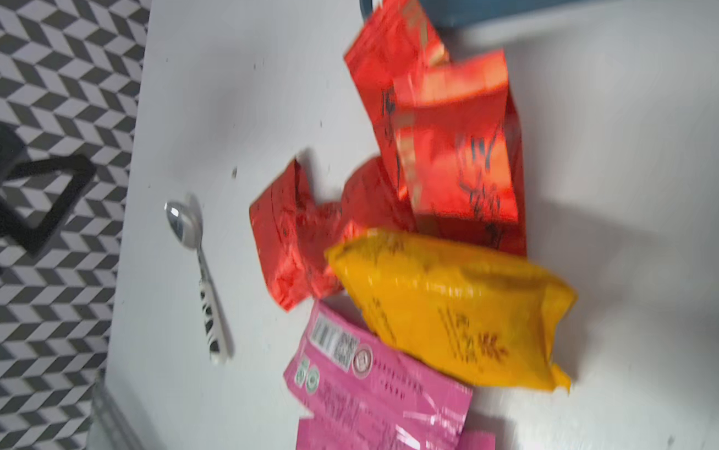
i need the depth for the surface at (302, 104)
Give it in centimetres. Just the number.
30

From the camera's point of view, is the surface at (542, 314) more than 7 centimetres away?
Yes.

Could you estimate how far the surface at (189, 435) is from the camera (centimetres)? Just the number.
38

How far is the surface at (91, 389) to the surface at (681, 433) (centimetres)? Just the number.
75

